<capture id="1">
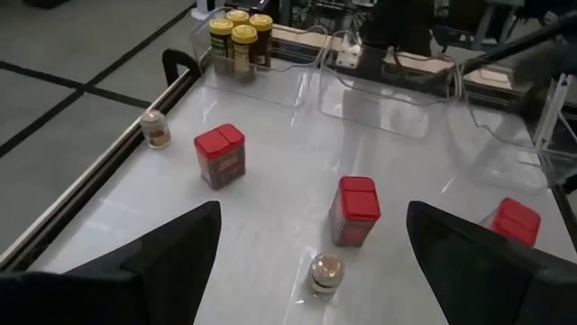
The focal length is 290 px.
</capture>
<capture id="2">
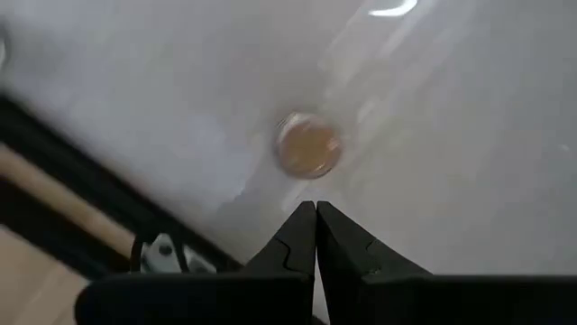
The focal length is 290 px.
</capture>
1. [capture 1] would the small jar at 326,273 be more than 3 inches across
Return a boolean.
false
